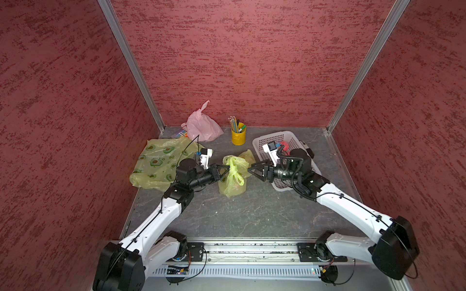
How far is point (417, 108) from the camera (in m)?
0.662
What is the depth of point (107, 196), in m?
0.756
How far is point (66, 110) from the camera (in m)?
0.572
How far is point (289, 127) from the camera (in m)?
1.240
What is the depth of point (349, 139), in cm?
106.6
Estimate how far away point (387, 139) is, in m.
0.798
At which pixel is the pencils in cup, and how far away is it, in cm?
(234, 123), 104.0 cm
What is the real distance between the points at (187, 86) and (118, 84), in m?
0.334
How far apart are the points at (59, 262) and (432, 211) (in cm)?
125.0
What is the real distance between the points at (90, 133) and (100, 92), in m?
0.176
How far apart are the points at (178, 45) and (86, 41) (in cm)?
35.0
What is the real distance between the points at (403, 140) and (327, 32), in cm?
56.9
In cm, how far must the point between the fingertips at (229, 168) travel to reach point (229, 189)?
10.0
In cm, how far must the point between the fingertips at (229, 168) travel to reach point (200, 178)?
14.5
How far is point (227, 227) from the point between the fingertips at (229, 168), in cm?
29.7
